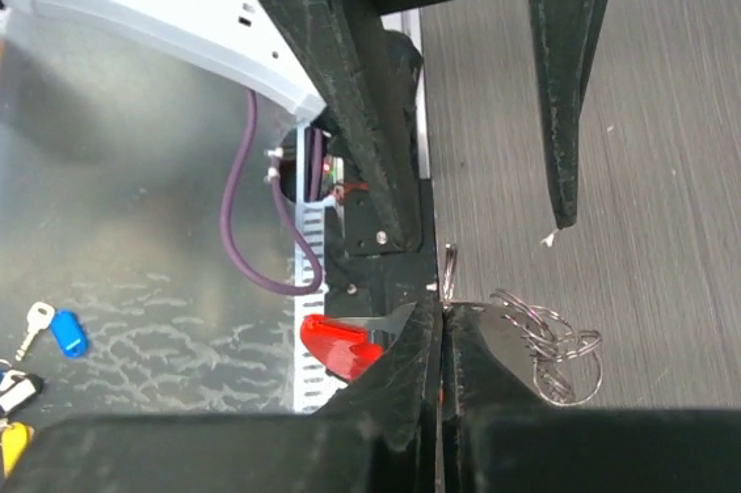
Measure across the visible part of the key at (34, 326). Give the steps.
Physical size: about 5.3 cm
Opposite edges: (18, 359), (46, 304)
Apparent size = sqrt((46 - 18)^2 + (359 - 304)^2) = 62 px
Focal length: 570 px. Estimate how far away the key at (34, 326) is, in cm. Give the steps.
Distance = focal length * physical size / apparent size = 570 * 5.3 / 62 = 48.7 cm
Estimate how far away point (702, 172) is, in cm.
50.2
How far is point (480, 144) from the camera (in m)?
0.531
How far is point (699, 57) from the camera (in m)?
0.535
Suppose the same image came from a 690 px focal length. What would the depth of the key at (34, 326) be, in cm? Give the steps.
Distance = focal length * physical size / apparent size = 690 * 5.3 / 62 = 59.0 cm
